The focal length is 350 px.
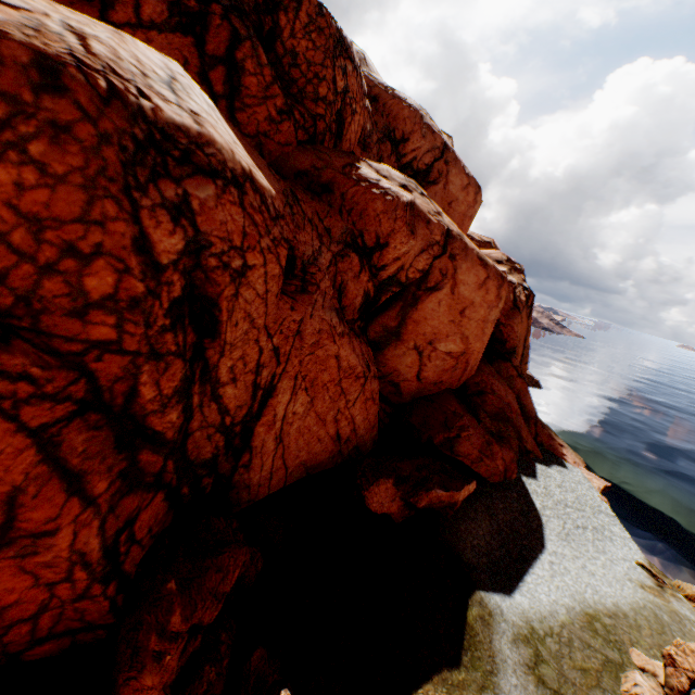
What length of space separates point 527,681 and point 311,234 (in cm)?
1723

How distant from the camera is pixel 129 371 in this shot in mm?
6598

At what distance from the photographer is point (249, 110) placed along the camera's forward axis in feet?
48.1

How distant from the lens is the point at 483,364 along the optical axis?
88.3ft

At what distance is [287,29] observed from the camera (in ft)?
50.5

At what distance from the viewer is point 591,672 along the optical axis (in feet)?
39.9

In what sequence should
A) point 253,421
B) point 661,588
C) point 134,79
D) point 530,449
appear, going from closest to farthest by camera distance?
point 134,79 → point 253,421 → point 661,588 → point 530,449

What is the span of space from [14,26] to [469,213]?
35.5 meters

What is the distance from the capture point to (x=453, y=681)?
33.6 feet

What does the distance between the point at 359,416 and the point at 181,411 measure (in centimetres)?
948

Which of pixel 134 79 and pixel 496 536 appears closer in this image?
pixel 134 79

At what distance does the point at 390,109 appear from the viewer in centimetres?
2697

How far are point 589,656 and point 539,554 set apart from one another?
13.3ft

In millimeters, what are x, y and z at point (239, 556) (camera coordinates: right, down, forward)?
(-2762, 5344, 8883)

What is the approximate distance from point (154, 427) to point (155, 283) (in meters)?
3.10

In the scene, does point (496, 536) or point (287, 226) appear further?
point (496, 536)

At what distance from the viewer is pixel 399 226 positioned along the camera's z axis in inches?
667

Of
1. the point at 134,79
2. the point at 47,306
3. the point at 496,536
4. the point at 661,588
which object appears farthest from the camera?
the point at 661,588

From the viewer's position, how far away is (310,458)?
14617mm

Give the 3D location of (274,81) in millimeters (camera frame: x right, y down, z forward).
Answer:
(-3096, -11216, 14680)

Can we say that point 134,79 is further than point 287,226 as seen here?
No

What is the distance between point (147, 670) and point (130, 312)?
23.2ft

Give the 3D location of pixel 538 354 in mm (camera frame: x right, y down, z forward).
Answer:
(43292, 1603, 78938)
